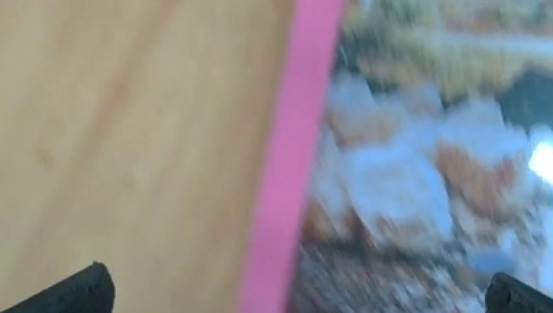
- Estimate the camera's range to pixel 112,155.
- About 13.0 in.
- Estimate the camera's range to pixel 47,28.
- About 13.8 in.
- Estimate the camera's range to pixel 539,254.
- About 10.6 in.
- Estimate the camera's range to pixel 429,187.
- About 11.2 in.
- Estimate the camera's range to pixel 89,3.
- About 13.6 in.
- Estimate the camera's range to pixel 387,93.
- About 11.6 in.
